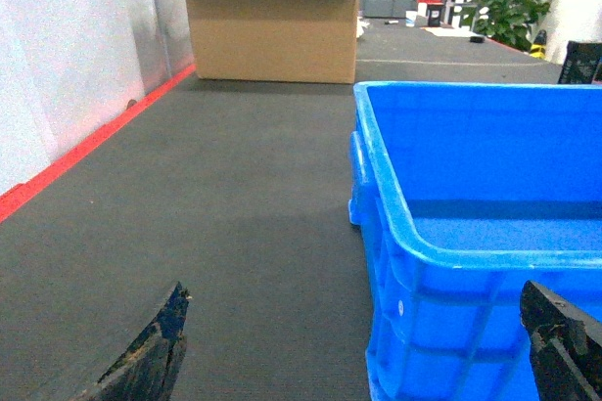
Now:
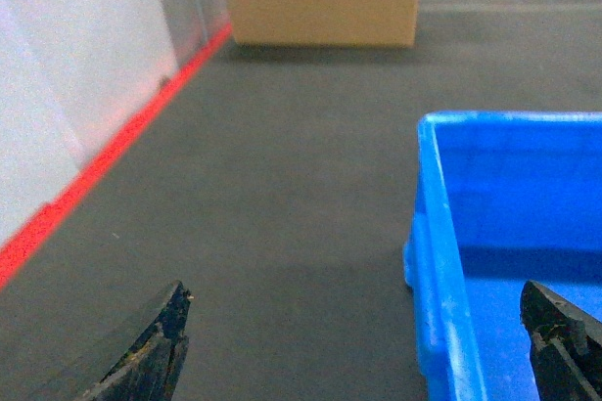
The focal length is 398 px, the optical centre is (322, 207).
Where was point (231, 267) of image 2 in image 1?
[201, 219]
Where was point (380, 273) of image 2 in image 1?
[329, 219]
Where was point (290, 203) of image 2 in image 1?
[251, 180]
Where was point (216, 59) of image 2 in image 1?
[180, 88]
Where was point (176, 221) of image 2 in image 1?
[149, 192]
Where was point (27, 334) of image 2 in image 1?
[9, 268]
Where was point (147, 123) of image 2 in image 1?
[116, 130]
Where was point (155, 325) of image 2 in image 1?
on the gripper
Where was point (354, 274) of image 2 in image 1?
[307, 221]
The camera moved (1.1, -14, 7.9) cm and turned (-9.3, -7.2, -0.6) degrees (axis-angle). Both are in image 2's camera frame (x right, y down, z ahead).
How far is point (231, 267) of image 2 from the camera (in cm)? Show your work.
Same point in image 1: (201, 219)
Lens distortion: small
Corrected for the turn = (201, 219) rotated by (9.3, 7.2, 0.6) degrees = (253, 154)
Parallax in y = 154 - 267 = -113 px
Pixels from centre = 154 - 207 = -53 px
Depth = (focal length × move down - pixels from centre × move ahead) / parallax = (398 × (-14) - (-53) × 7.9) / (-113) = (-5572 - (-418.7)) / (-113) = -5153.3 / (-113) = 45.6 cm
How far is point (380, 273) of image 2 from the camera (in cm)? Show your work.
Same point in image 1: (329, 219)
Lens distortion: small
Corrected for the turn = (329, 219) rotated by (9.3, 7.2, 0.6) degrees = (380, 154)
Parallax in y = 154 - 273 = -119 px
Pixels from centre = 154 - 207 = -53 px
Depth = (focal length × move down - pixels from centre × move ahead) / parallax = (398 × (-14) - (-53) × 7.9) / (-119) = (-5572 - (-418.7)) / (-119) = -5153.3 / (-119) = 43.3 cm
